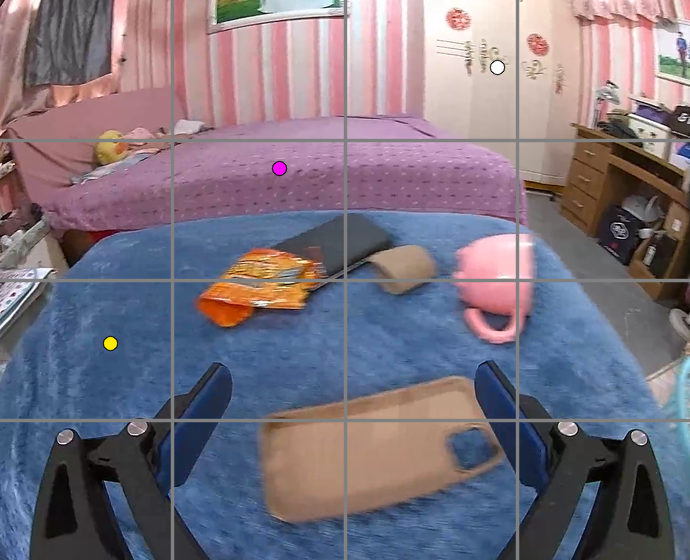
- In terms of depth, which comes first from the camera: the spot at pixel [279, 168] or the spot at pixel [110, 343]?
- the spot at pixel [110, 343]
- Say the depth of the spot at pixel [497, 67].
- 168.1 centimeters
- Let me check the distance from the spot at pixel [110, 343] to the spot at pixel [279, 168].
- 77.7 centimeters
